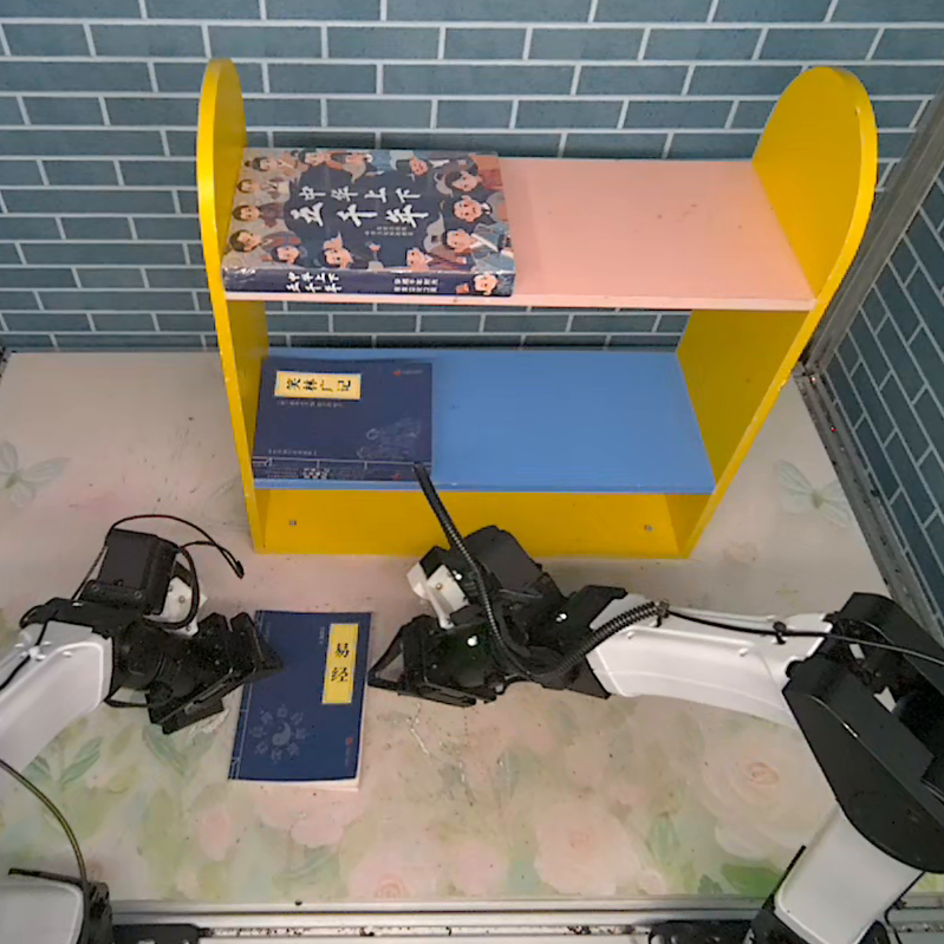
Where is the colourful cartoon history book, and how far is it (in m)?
(305, 221), 0.735 m
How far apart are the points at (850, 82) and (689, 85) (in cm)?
32.0
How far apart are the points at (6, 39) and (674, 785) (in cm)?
104.4
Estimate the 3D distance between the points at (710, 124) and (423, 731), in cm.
75.9
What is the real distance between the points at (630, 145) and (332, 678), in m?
0.704
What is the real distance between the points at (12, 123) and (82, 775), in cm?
72.8
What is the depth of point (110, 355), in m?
1.260
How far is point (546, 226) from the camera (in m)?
0.782
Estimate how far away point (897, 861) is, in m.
0.489
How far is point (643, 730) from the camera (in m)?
0.897
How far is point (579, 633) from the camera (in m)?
0.656
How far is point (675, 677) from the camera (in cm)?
59.7
